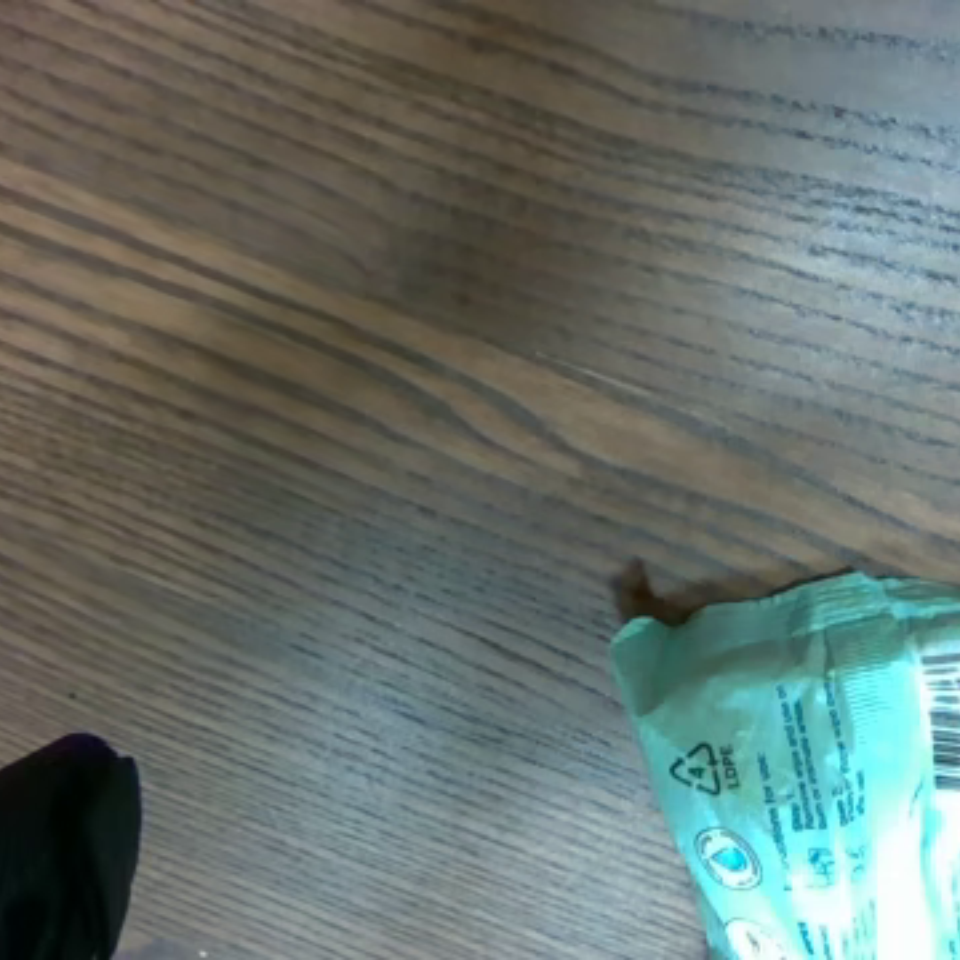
What is the fingertip distance to the teal packet? -> about 7.2 cm
